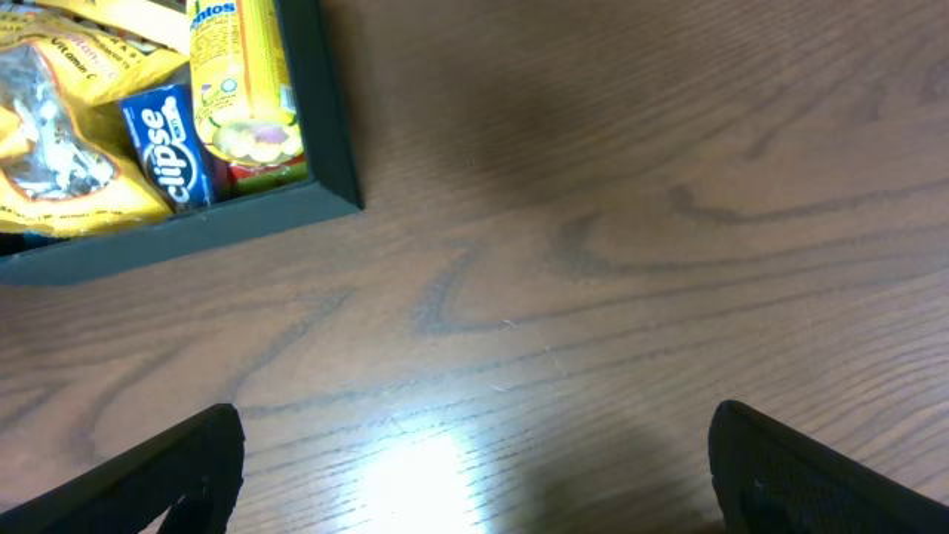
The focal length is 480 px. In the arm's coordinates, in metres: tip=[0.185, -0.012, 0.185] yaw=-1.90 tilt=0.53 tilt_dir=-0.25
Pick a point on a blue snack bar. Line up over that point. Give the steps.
Blue snack bar: at (156, 110)
Spot straight below the gripper: (487, 354)
Gap right in the picture: about -0.175 m
Gap up in the picture: about 0.131 m
Picture right, in the arm's axes = (cos(yaw), sin(yaw)) = (cos(-1.90), sin(-1.90)) = (-0.323, -0.946)
Picture up, in the arm's axes = (-sin(yaw), cos(yaw)) = (0.946, -0.323)
Move = gap right * picture right + gap up * picture up = -0.175 * (-0.323, -0.946) + 0.131 * (0.946, -0.323) = (0.180, 0.123) m
Goal = tip + move = (0.185, -0.012) + (0.180, 0.123) = (0.365, 0.111) m
Distance to move = sqrt(0.180^2 + 0.123^2) = 0.218 m
Lined up before moving (within 0.02 m)? 0.218 >= 0.02, so no
